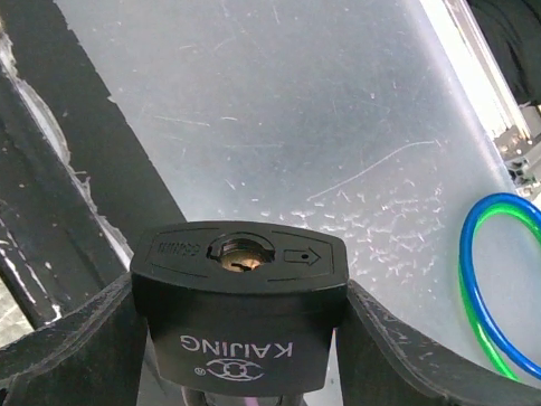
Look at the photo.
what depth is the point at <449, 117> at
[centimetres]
54.0

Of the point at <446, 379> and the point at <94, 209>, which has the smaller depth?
point at <446, 379>

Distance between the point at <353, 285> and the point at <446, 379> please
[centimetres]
5.7

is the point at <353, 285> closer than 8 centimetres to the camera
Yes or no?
No.

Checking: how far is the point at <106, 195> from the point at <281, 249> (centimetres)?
23.2

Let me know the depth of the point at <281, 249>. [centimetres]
12.9

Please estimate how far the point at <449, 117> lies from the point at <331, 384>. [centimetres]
32.2

